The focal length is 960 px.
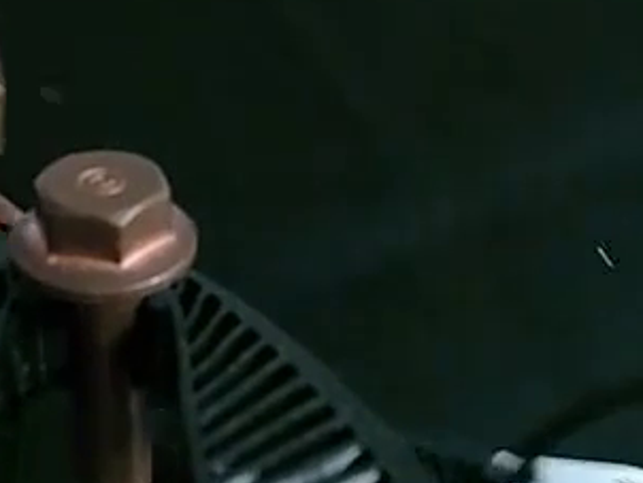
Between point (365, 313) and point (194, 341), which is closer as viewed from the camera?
point (194, 341)

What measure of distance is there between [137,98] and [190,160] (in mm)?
39

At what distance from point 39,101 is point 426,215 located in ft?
0.563

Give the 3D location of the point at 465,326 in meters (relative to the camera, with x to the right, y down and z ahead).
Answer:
(0.054, 0.032, 0.391)

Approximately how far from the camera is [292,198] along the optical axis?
15.83 inches

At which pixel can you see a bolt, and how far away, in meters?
(107, 224), 0.111 meters

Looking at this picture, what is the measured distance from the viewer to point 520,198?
437 millimetres

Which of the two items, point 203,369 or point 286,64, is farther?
point 286,64

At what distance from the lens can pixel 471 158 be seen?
44.4 centimetres

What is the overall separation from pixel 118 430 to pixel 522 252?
0.308 metres

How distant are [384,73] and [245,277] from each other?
14.1 cm

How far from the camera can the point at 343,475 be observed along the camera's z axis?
0.300ft

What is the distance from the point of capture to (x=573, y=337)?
1.320 ft

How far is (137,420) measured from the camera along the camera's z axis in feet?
0.442

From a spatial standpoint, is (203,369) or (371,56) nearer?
(203,369)

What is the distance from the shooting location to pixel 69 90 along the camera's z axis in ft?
1.322

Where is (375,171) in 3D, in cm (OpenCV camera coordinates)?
(2.3, -3.1, 42.4)

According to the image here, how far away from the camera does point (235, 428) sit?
0.314 feet
